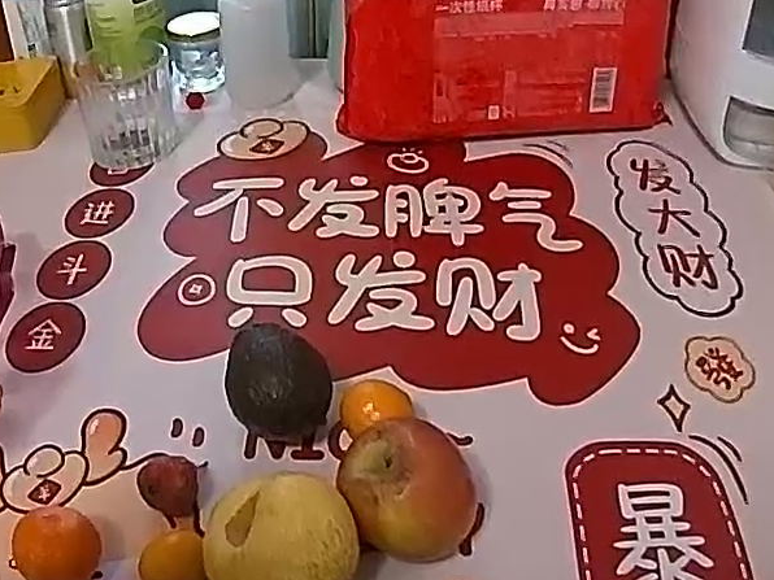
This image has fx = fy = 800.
Q: Estimate how far from the lens the avocado at (x=279, y=386) is.
A: roughly 40.6 cm
Q: Tell me how wide the avocado at (x=279, y=386) is.
A: roughly 5.9 cm
